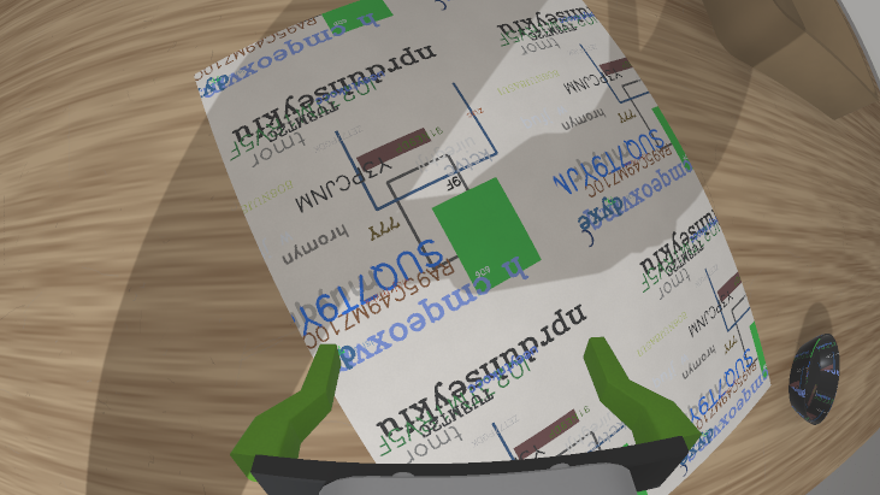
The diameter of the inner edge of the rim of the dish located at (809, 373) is 6.0 cm.
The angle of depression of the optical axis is 77°.
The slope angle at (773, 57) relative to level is 90°.
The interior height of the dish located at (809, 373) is 1.5 cm.
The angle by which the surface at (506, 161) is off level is 0°.
